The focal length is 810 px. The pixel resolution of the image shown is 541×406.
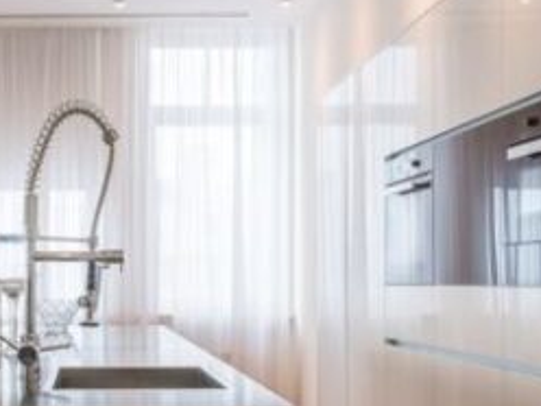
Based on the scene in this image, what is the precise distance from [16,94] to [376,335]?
2.82 m

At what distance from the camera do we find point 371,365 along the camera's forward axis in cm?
403

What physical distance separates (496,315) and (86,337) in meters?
1.38

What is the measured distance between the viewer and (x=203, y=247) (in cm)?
537

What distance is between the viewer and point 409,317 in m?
3.58

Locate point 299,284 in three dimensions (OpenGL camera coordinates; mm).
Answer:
(167, -538, -5421)

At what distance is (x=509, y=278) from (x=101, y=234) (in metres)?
3.08

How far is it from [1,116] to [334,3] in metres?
2.18

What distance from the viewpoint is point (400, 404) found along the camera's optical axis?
3.66 metres

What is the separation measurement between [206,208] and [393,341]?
1991 millimetres

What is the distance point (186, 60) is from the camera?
5.47 meters

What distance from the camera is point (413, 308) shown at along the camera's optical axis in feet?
11.6

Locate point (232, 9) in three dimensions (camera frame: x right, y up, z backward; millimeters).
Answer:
(-265, 1188, -5204)

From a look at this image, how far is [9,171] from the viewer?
5.14 metres

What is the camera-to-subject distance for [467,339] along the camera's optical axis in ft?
9.96

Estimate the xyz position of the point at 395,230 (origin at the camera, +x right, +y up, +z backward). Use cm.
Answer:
(52, -13, -375)

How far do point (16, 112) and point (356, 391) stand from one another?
9.11 ft

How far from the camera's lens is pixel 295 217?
5.51m
